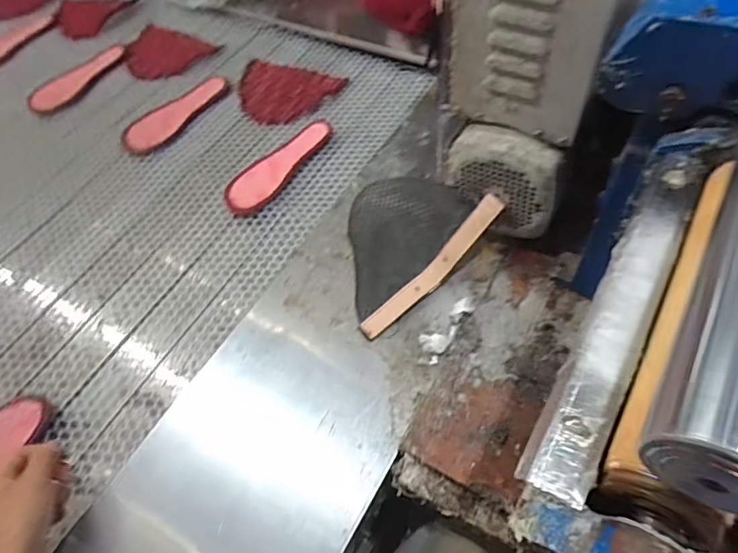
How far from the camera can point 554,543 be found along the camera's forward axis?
9.03 inches

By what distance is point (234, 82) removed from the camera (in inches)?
36.14

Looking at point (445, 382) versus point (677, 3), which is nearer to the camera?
point (677, 3)

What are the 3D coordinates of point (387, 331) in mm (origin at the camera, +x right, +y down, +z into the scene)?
(22, 67, 590)

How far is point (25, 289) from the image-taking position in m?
0.720

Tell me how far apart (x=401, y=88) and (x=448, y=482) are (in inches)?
27.06

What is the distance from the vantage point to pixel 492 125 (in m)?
0.536

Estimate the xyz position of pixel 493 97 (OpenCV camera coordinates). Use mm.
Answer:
(129, -184, 504)

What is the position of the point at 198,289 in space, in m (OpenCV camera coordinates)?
(-0.235, 0.018, 0.692)

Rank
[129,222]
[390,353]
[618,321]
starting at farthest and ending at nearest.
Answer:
1. [129,222]
2. [390,353]
3. [618,321]

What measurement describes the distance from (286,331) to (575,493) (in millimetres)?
416

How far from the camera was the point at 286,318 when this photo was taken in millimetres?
607

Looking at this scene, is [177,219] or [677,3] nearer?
[677,3]

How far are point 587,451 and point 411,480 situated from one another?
27.5 cm

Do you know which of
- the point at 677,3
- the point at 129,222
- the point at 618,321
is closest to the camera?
the point at 618,321

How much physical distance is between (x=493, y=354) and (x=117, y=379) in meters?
0.467

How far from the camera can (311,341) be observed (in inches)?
23.29

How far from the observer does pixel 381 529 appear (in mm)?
720

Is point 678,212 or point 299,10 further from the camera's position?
point 299,10

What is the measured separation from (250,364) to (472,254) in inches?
12.16

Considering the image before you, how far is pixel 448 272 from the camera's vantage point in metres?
0.610

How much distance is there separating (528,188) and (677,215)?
0.219 metres

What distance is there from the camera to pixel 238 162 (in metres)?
0.815
